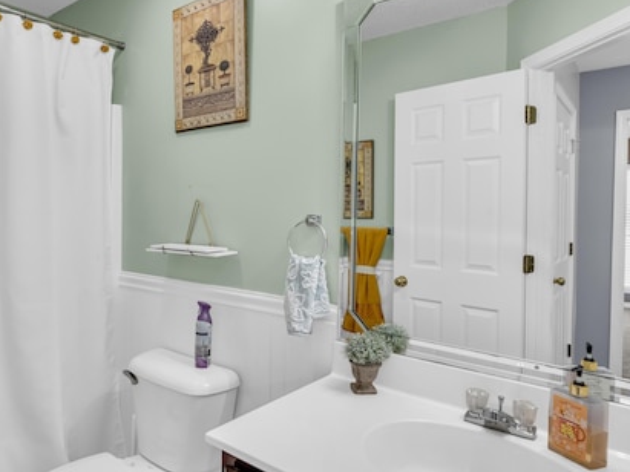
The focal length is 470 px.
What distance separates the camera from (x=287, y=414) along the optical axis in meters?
1.17

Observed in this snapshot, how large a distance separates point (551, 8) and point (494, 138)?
0.31m

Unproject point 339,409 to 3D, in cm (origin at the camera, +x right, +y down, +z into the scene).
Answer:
(5, 43, 121)

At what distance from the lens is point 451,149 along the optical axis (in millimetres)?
1279

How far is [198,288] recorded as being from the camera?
1.77m

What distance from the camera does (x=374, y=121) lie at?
1.37 m

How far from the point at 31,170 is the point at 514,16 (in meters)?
1.59

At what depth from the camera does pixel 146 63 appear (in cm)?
189

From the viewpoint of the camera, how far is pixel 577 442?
1.02 m

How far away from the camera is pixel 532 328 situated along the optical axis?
4.00 ft

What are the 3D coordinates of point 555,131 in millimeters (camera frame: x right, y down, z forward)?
(540, -244, 1159)

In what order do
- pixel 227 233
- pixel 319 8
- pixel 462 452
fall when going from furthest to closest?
pixel 227 233
pixel 319 8
pixel 462 452

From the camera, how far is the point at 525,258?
121 cm

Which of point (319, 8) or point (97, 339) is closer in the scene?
point (319, 8)

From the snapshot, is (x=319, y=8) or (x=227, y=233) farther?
(x=227, y=233)

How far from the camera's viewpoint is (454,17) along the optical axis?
1262 mm

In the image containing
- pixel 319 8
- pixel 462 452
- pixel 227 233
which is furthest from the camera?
pixel 227 233

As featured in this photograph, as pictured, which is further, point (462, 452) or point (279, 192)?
point (279, 192)

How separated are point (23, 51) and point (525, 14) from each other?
1.60 meters

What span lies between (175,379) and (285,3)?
4.26 feet

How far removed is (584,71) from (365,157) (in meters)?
0.54

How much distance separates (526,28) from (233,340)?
4.18 feet

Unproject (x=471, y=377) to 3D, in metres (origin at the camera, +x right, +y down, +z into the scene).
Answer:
(0.37, 0.35, 1.25)
